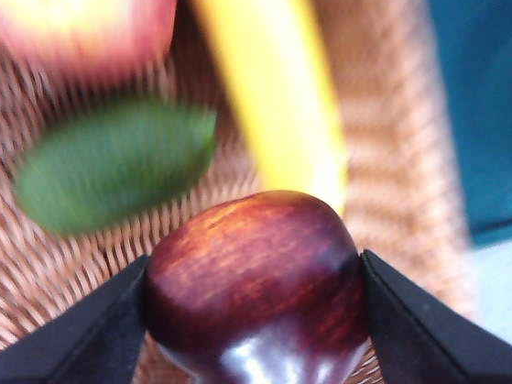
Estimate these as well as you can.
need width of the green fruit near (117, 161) It's about 4.4 cm across.
